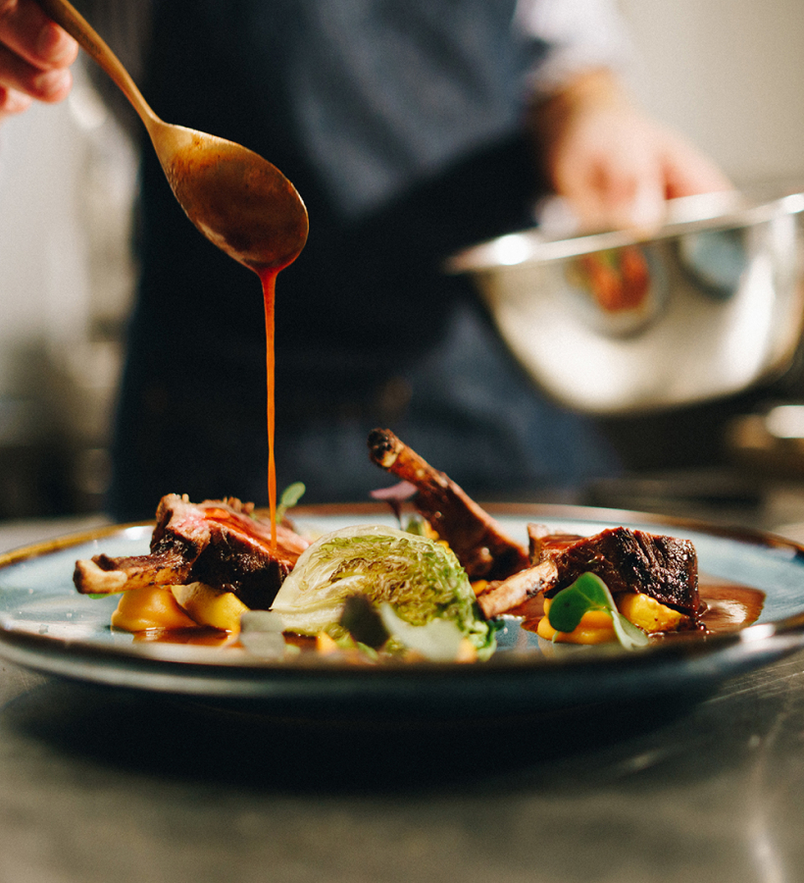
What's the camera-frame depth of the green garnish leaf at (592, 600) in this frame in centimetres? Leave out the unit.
39.4
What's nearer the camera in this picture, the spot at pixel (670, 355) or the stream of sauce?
stream of sauce
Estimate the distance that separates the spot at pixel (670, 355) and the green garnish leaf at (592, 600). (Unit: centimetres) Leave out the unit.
24.9
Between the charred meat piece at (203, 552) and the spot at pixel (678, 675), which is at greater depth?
charred meat piece at (203, 552)
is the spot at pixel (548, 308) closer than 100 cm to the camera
yes
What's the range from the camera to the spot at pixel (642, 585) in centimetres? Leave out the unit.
42.6
